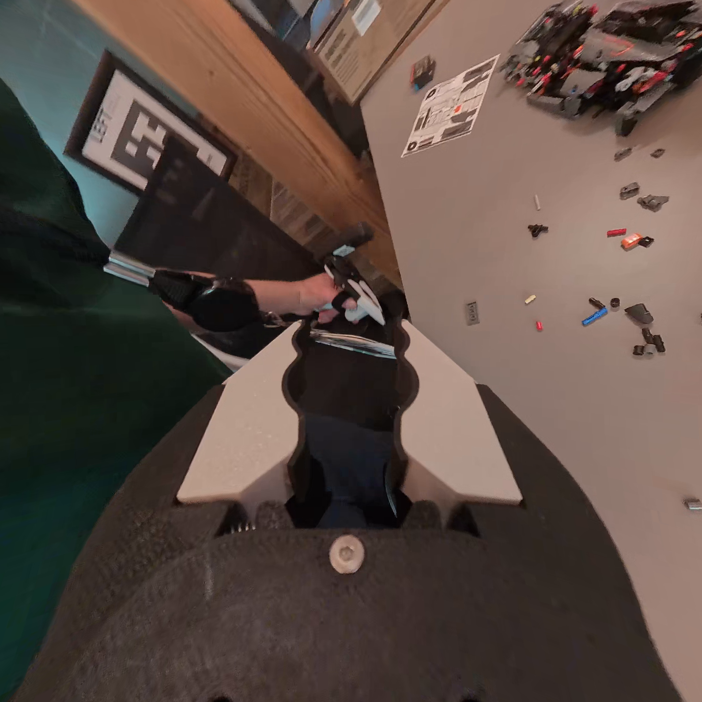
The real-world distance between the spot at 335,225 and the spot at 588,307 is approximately 90.7 cm.
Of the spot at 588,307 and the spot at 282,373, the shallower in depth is the spot at 282,373.
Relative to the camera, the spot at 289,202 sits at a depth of 265.7 cm.
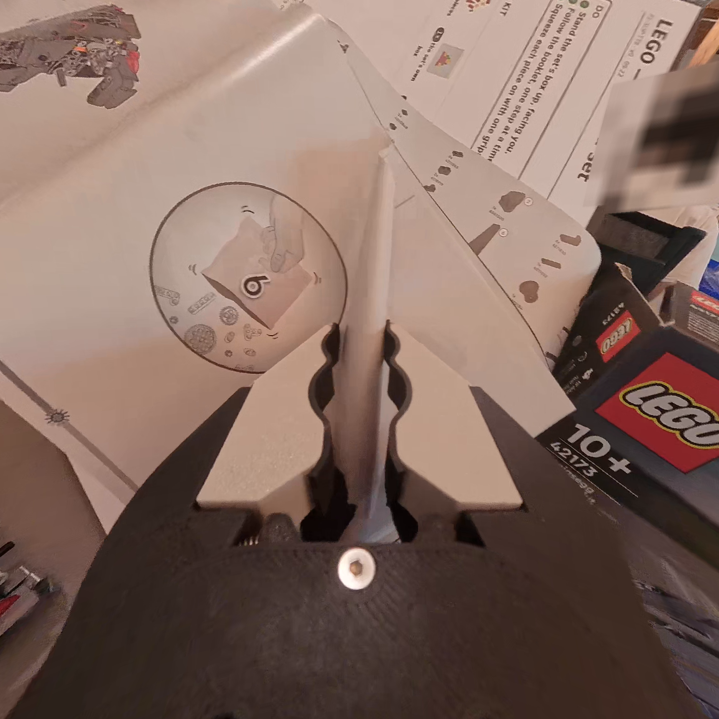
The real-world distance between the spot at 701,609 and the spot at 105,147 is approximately 33.2 cm.
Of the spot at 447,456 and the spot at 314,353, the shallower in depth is the spot at 447,456.
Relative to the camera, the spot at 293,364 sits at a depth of 10.3 cm.
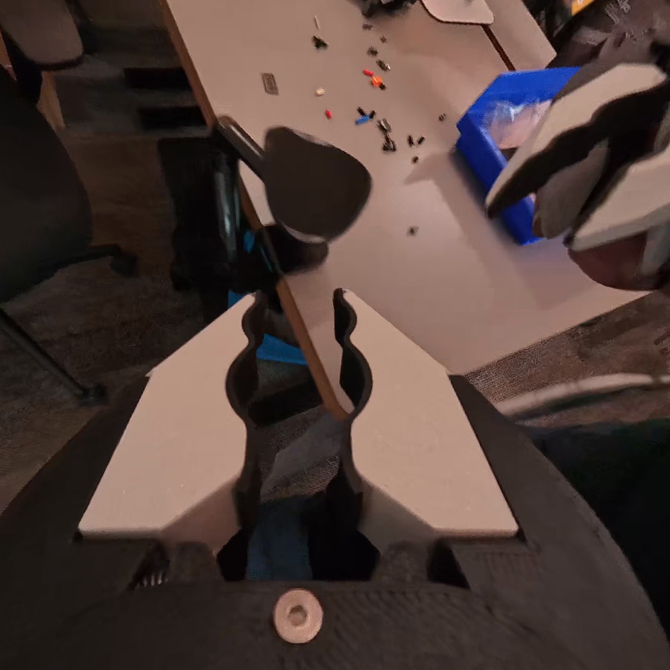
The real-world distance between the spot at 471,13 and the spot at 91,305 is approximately 107.3 cm.
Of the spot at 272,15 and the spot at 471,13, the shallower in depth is the spot at 272,15.
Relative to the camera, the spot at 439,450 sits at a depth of 7.8 cm.
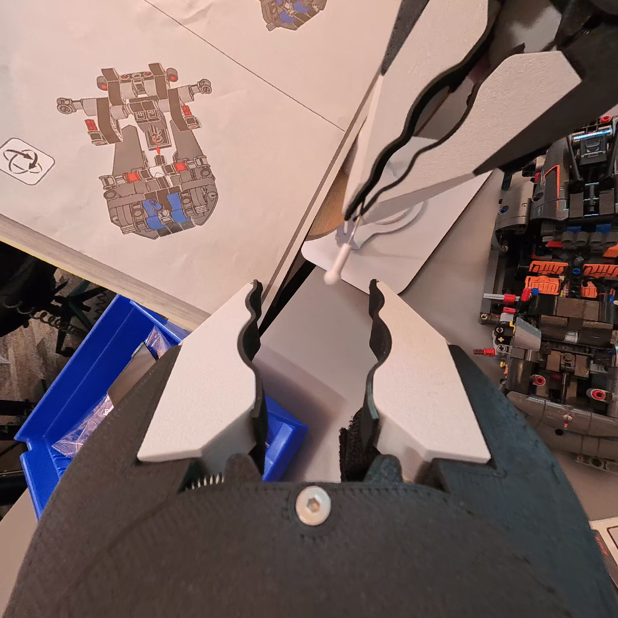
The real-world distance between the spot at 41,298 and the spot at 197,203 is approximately 200.6 cm.
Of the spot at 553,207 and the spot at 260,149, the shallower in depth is the spot at 260,149.
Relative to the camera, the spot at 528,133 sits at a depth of 10.8 cm.
